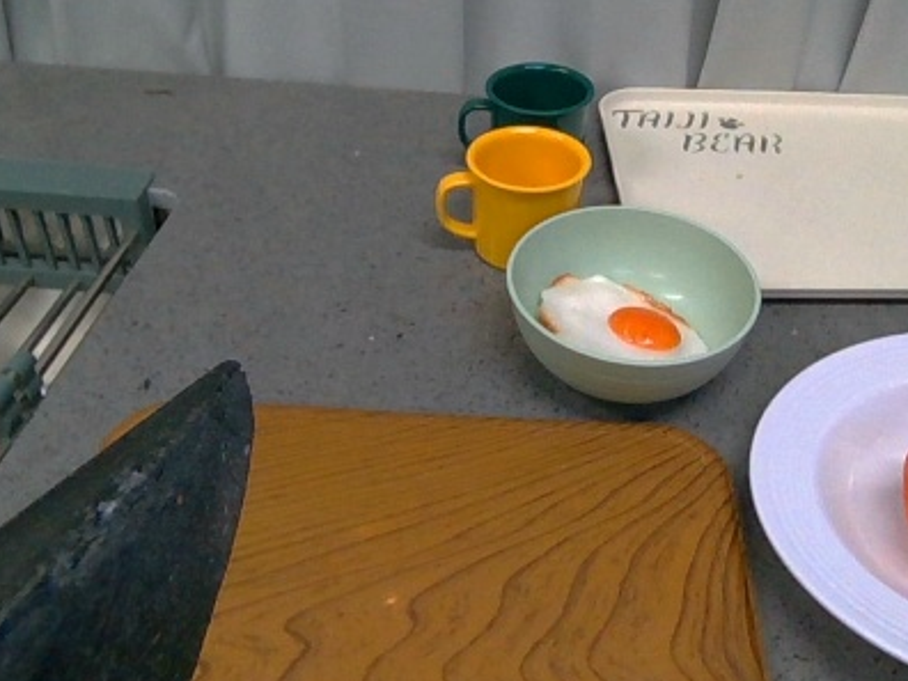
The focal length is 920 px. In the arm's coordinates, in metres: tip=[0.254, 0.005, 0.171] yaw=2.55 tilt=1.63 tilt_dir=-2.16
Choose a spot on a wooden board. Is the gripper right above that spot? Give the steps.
Wooden board: pixel (494, 592)
Going straight down, the gripper lands: below the picture
Gap right in the picture ≈ -0.023 m
Gap up in the picture ≈ 0.182 m
Picture right, in the arm's axes = (cos(yaw), sin(yaw)) = (cos(2.55), sin(2.55)) = (-0.830, 0.558)
Picture up, in the arm's axes = (-sin(yaw), cos(yaw)) = (-0.558, -0.830)
Move = gap right × picture right + gap up × picture up = -0.023 × (-0.830, 0.558) + 0.182 × (-0.558, -0.830) = (-0.082, -0.164) m
New position = tip + move = (0.254, 0.005) + (-0.082, -0.164) = (0.172, -0.159) m
Distance to move = √((-0.082)² + (-0.164)²) = 0.183 m
Lined up (within 0.02 m)? 0.183 ≥ 0.02, so no
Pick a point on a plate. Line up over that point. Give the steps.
Plate: pixel (835, 434)
Going straight down, the gripper lands: below the picture
Gap right in the picture ≈ 0.137 m
Gap up in the picture ≈ 0.263 m
Picture right, in the arm's axes = (cos(yaw), sin(yaw)) = (cos(2.55), sin(2.55)) = (-0.830, 0.558)
Picture up, in the arm's axes = (-sin(yaw), cos(yaw)) = (-0.558, -0.830)
Move = gap right × picture right + gap up × picture up = 0.137 × (-0.830, 0.558) + 0.263 × (-0.558, -0.830) = (-0.260, -0.142) m
New position = tip + move = (0.254, 0.005) + (-0.260, -0.142) = (-0.006, -0.137) m
Distance to move = √((-0.260)² + (-0.142)²) = 0.296 m
Already lined up (within 0.02 m)? 0.296 ≥ 0.02, so no
